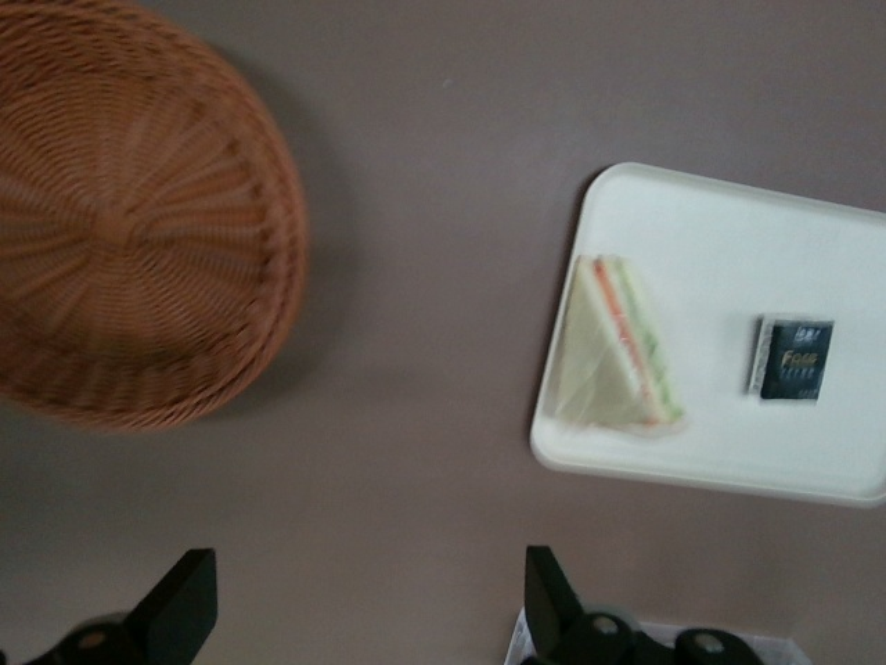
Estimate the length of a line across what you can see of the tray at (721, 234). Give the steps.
Physical size ≈ 27.4 cm
Opposite edges: (705, 487), (741, 185)
Apparent size = sqrt((741 - 705)^2 + (487 - 185)^2) = 304 px
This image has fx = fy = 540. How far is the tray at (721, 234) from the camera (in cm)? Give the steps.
Distance = focal length * physical size / apparent size = 540 * 27.4 / 304 = 48.7 cm
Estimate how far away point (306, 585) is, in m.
0.50
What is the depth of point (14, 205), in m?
0.39
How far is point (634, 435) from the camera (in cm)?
48.8
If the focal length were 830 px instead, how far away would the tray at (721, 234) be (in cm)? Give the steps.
Distance = focal length * physical size / apparent size = 830 * 27.4 / 304 = 74.8 cm
